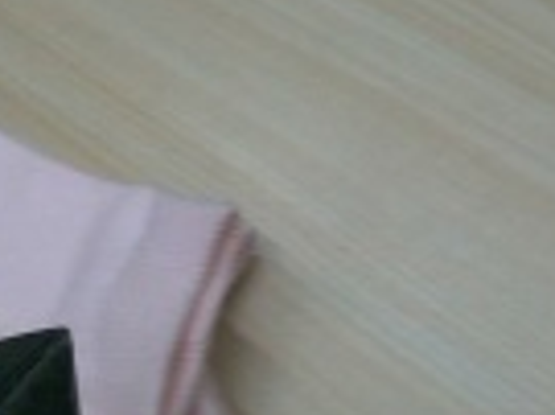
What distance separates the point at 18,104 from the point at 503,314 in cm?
13.4

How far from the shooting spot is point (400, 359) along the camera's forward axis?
18.0 cm

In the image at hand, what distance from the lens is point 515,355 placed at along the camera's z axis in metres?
0.176

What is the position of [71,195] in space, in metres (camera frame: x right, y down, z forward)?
(-0.042, -0.002, 0.197)

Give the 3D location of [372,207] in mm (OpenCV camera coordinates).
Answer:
(22, 0, 204)

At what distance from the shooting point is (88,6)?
10.17 inches

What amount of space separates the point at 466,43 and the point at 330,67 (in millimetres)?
35

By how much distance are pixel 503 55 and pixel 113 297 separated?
0.116 meters

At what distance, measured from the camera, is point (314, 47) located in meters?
0.237

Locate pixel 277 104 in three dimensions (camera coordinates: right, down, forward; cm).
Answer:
(0.1, -2.5, 22.6)

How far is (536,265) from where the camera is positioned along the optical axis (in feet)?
0.618

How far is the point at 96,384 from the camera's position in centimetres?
16.8

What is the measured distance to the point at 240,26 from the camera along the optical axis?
0.802 feet

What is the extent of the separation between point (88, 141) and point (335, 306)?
7.8 cm

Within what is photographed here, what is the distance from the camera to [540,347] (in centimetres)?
17.7

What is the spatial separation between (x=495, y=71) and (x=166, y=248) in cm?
9.7

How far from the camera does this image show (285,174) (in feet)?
0.701
